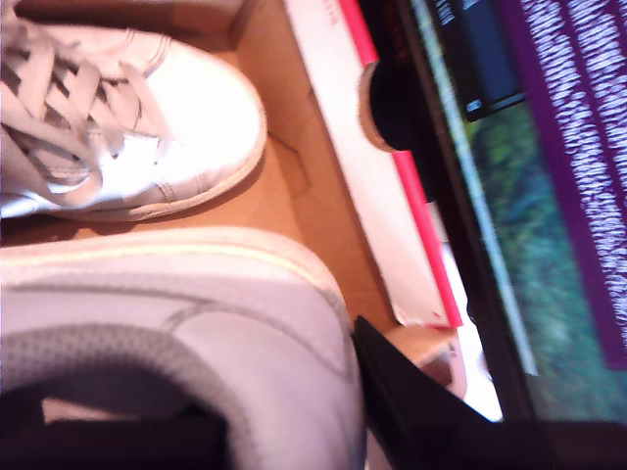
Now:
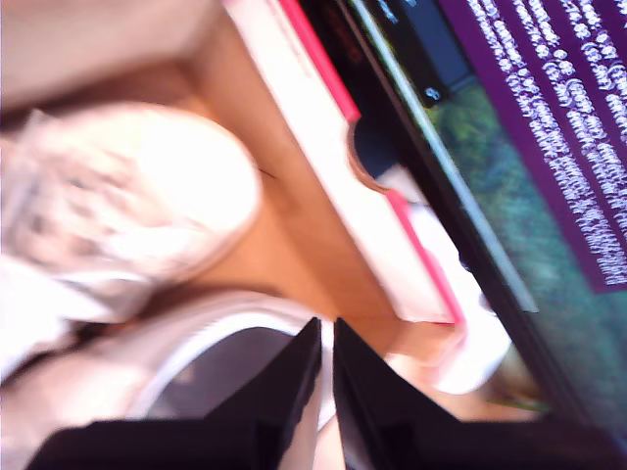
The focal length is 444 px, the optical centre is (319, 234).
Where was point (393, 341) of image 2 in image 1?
hidden
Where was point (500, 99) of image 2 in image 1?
[544, 122]
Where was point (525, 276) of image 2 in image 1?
[533, 331]
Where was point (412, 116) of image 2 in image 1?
[449, 129]
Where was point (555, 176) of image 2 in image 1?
[590, 221]
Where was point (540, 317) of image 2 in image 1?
[537, 383]
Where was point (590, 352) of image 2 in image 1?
hidden
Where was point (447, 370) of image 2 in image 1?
hidden
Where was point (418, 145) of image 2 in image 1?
[448, 160]
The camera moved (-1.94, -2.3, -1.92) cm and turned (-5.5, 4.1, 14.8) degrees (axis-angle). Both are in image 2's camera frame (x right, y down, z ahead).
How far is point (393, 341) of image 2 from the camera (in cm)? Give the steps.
Match in image 1: hidden, so can't triangulate
Estimated depth: about 25.6 cm
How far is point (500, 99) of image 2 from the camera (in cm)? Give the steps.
Match in image 1: (544, 122)
Lens distortion: small
Corrected for the turn = (544, 122) rotated by (5.5, -4.1, -14.8) degrees = (472, 29)
Parallax in y = 29 - 99 = -70 px
Pixels from centre = 29 - 234 = -205 px
Depth = (focal length * move down - pixels from centre * move ahead) / parallax = (444 * (-2.3) - (-205) * (-1.92)) / (-70) = (-1021.2 - 393.6) / (-70) = -1414.8 / (-70) = 20.2 cm
